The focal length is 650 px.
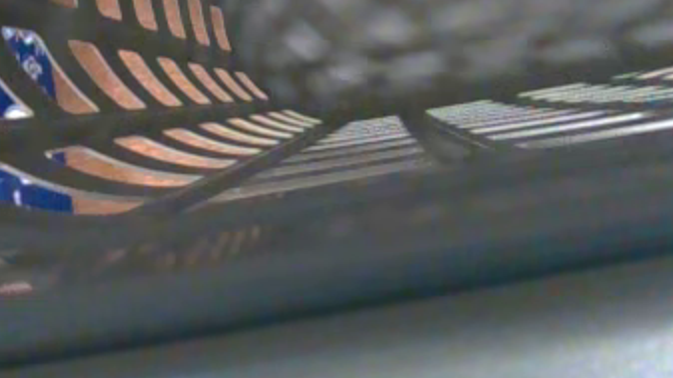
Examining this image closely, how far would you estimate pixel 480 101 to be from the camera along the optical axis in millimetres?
277

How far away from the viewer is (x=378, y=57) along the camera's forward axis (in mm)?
279

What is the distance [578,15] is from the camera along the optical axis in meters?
0.271

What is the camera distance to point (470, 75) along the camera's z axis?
10.86 inches

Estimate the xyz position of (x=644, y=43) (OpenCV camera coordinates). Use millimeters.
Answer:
(126, -60, 269)

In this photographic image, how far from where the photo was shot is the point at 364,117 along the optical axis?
28.0 centimetres

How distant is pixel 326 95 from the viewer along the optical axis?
0.281 metres

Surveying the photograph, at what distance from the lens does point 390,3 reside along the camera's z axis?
0.277 meters

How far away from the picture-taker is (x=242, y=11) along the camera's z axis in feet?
0.926

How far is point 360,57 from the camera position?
279mm
